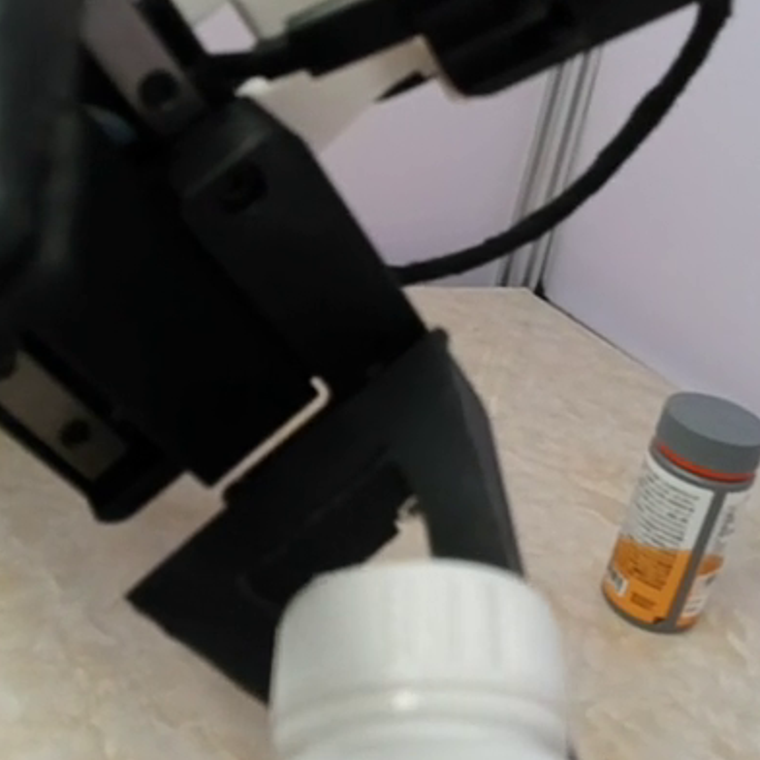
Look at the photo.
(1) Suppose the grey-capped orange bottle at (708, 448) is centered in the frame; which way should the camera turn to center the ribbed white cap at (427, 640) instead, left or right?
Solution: Left.
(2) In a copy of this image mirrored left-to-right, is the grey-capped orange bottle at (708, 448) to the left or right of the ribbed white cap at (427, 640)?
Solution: Left.
